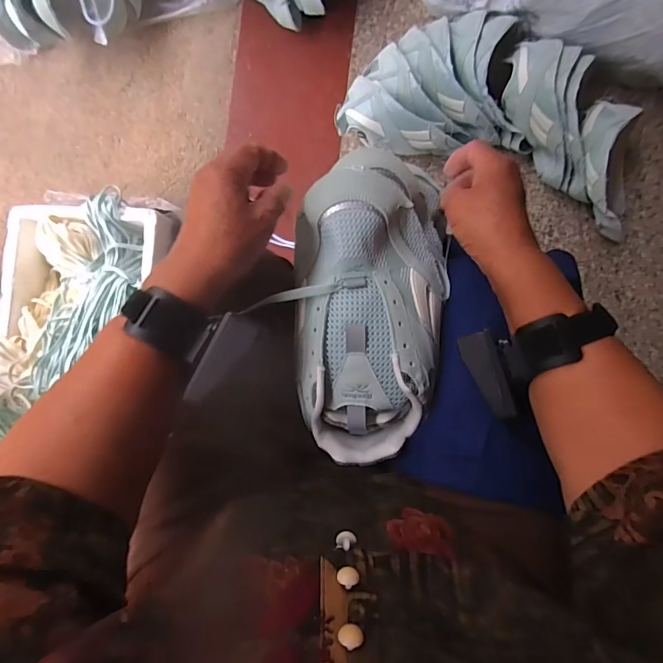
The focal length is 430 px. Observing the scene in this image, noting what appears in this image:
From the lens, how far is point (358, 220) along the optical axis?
0.344 m

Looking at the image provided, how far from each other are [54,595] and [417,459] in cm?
26.1

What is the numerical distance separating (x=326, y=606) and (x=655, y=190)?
0.955m

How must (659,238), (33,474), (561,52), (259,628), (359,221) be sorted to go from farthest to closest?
(659,238), (561,52), (359,221), (33,474), (259,628)

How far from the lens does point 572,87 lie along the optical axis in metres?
0.664

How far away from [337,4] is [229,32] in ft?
0.712

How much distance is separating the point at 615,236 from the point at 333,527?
73.0 cm

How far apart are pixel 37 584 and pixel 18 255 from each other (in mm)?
658

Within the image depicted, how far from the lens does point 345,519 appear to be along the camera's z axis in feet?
1.011

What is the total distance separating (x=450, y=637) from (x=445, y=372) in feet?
0.671

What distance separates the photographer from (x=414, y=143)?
2.327 feet

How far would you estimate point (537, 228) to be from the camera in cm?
80.2

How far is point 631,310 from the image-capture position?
0.791 m

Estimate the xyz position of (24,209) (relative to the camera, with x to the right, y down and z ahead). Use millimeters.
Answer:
(-503, -200, 700)

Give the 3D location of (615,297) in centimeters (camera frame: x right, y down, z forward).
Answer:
(53.0, -6.3, 79.0)

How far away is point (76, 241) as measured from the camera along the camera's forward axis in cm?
66.1

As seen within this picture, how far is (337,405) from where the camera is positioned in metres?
0.358

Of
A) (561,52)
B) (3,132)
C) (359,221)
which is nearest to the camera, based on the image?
(359,221)

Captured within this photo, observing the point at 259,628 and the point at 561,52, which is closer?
the point at 259,628

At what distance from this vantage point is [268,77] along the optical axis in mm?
817

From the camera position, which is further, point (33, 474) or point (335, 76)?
point (335, 76)

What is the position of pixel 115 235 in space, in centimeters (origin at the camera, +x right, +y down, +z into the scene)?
(-34.0, -15.1, 67.2)

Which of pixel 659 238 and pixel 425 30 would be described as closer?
pixel 425 30
